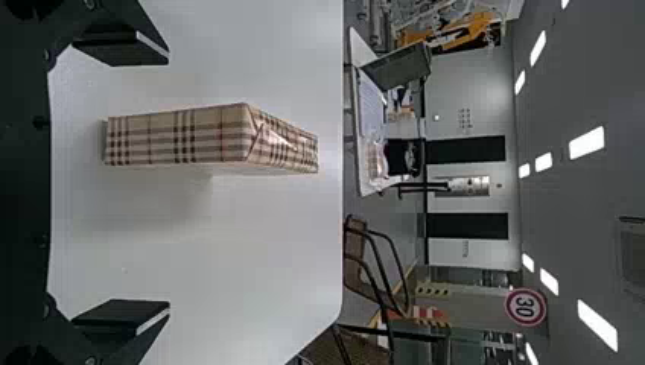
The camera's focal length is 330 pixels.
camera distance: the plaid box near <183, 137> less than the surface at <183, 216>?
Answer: Yes.
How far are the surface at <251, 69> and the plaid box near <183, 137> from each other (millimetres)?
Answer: About 202 mm.
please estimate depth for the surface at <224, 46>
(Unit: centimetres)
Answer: About 31.5 cm.
